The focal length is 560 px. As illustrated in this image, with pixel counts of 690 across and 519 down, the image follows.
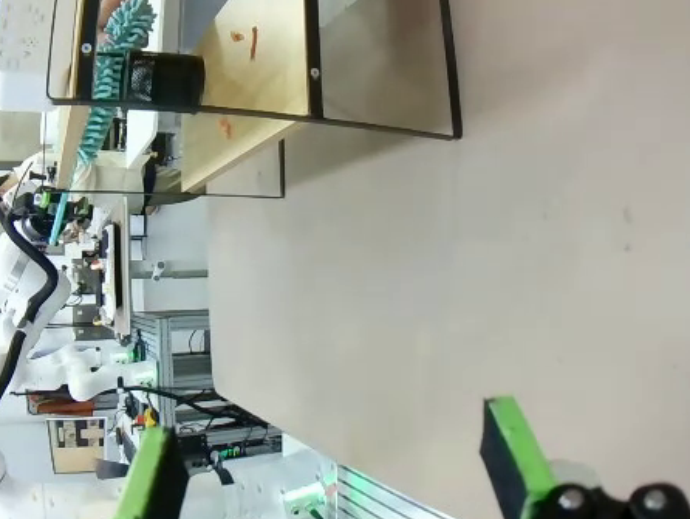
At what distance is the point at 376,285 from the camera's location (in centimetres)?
64.0

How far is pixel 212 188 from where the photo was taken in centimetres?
115.8

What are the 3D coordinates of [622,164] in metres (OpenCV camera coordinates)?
(0.201, -0.067, 0.363)

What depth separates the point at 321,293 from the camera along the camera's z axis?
758 millimetres

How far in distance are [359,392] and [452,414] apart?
17.2cm

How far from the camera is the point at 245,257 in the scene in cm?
100.1

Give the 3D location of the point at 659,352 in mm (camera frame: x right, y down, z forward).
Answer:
(218, 64, 339)

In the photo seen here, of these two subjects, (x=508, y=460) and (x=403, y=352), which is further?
(x=403, y=352)

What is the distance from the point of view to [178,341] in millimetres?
2501

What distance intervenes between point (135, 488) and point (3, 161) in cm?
623.4

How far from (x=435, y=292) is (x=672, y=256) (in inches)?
10.10

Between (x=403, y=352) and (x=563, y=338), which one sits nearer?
(x=563, y=338)

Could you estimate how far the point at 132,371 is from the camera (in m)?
2.377

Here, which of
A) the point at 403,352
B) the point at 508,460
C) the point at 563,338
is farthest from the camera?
the point at 403,352

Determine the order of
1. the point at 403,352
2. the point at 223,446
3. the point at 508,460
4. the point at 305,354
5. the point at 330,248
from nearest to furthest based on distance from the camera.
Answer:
the point at 508,460, the point at 403,352, the point at 330,248, the point at 305,354, the point at 223,446

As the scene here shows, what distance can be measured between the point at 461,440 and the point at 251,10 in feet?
1.568

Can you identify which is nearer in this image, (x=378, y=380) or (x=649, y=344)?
(x=649, y=344)

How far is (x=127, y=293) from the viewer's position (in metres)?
2.206

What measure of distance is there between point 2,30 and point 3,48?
0.88 inches

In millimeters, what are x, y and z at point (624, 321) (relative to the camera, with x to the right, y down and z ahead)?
(201, 45, 365)

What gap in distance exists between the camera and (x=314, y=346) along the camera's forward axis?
2.534 feet

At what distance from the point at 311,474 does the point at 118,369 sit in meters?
1.663

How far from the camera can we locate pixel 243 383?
1.023m
